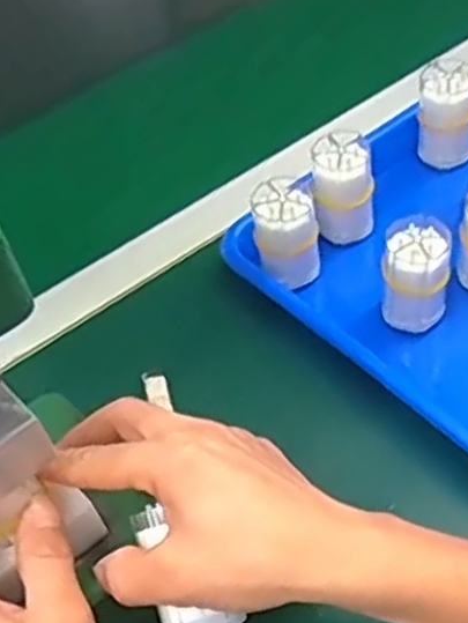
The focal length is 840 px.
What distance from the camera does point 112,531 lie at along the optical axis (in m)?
0.42

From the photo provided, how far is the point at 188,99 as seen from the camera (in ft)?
7.07

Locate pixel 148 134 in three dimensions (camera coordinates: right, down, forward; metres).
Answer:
(-0.203, -0.422, 2.239)

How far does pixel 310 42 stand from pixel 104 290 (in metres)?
1.49

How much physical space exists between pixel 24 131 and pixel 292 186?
1.88m

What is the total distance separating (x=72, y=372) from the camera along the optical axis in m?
0.60

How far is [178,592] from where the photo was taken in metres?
0.33

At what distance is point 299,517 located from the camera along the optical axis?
1.112 feet

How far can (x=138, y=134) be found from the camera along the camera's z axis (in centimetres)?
224.9

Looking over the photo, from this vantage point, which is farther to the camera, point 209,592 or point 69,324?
point 69,324

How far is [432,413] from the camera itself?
0.46 metres

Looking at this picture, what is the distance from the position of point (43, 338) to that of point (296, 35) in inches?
59.96

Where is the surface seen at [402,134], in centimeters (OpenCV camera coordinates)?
(12.6, -12.7, 64.5)

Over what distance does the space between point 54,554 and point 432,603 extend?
0.16 meters

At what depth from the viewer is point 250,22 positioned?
2.00 meters

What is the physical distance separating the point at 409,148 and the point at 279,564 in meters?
0.41

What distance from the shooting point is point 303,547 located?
1.083 feet

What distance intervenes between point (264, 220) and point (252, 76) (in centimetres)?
159.2

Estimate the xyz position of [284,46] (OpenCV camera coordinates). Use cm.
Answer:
(11.9, -56.4, 198.0)

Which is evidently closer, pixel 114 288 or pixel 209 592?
pixel 209 592

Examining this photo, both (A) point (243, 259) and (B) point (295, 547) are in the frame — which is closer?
(B) point (295, 547)
